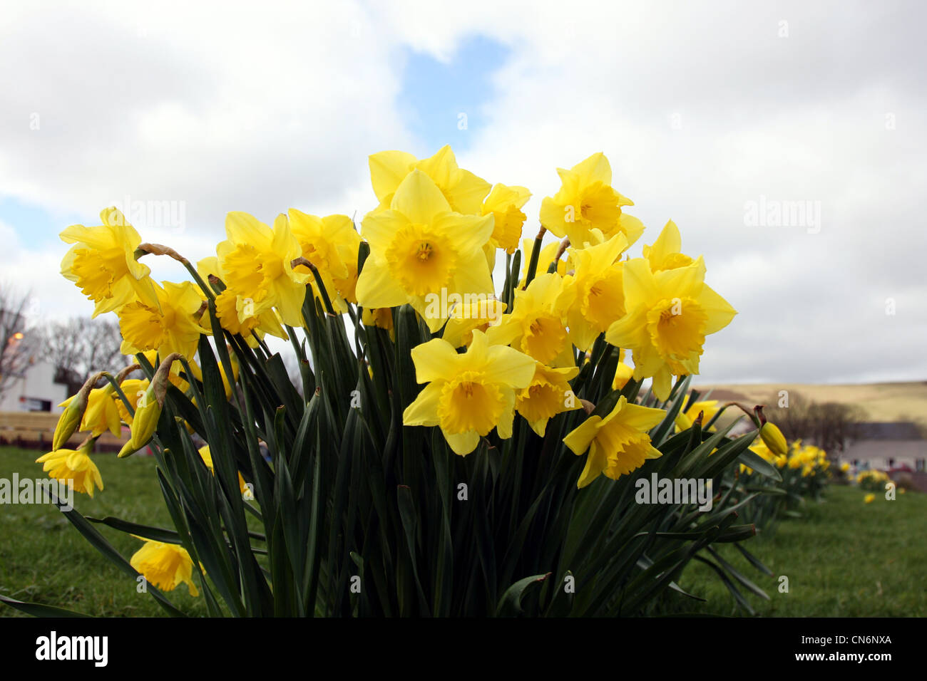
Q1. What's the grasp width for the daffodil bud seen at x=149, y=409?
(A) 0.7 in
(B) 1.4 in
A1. (A) 0.7 in

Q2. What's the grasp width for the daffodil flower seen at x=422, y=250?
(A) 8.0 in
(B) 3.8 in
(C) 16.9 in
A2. (B) 3.8 in

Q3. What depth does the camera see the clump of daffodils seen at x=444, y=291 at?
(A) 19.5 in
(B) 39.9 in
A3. (A) 19.5 in

